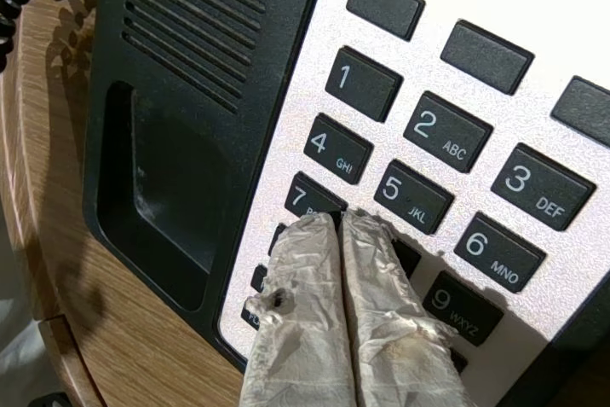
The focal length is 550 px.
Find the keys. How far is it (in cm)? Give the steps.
Location: (447, 130)
Edge pixels: (413, 113), (479, 151)
Apparent span = sqrt((479 - 413)^2 + (151 - 113)^2) = 76 px
True span: about 1.5 cm
Depth = focal length * true span / apparent span = 550 * 1.5 / 76 = 10.9 cm
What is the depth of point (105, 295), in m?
0.238
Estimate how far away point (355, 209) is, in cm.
12.2
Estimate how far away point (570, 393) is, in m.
0.143
